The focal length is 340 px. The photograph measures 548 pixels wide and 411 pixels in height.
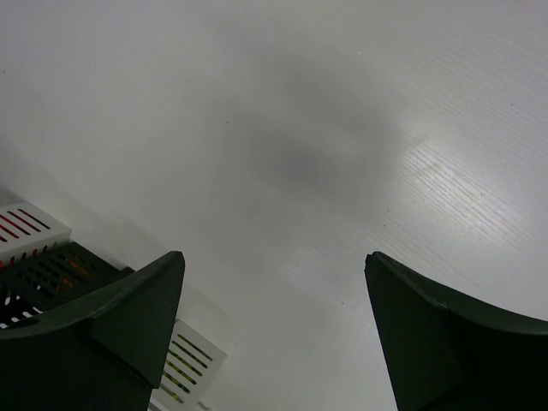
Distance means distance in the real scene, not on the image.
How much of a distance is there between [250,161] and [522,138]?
24.2 cm

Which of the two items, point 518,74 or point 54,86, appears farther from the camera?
point 54,86

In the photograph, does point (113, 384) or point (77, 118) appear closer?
point (113, 384)

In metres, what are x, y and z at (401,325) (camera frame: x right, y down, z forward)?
(0.039, 0.038, 0.108)

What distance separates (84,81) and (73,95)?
0.075 ft

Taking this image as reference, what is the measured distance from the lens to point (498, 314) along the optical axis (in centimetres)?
7.9

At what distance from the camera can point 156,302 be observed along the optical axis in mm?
114

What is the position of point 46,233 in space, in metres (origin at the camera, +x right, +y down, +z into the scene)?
(-0.282, 0.029, 0.402)

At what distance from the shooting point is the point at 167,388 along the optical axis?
1.067ft

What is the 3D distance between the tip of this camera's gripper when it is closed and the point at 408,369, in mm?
69

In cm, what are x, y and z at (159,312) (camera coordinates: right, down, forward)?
(-4.3, 3.6, 11.8)

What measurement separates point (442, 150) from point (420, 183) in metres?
0.03

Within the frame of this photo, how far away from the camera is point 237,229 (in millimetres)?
364

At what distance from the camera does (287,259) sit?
357 mm

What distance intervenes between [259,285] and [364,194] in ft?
0.50

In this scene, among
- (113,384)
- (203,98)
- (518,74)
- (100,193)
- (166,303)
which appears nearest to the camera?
(113,384)

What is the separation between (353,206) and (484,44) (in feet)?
0.56

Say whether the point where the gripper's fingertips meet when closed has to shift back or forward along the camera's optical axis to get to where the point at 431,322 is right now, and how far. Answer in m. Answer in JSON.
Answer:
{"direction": "back", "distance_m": 0.062}

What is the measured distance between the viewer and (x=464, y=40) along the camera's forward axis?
0.27 metres

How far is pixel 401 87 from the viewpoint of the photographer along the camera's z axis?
0.29 metres

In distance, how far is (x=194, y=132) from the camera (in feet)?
1.16

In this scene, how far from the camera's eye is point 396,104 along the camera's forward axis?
29.7cm

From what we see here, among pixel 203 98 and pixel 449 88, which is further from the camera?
pixel 203 98

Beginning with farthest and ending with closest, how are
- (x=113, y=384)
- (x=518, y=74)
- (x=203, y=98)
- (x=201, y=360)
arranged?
1. (x=201, y=360)
2. (x=203, y=98)
3. (x=518, y=74)
4. (x=113, y=384)

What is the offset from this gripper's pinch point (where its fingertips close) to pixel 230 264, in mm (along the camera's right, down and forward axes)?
(-52, 39, 226)

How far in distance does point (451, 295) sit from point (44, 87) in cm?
47.0

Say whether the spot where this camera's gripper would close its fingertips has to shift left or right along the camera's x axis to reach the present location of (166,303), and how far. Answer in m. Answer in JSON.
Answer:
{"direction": "left", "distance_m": 0.040}
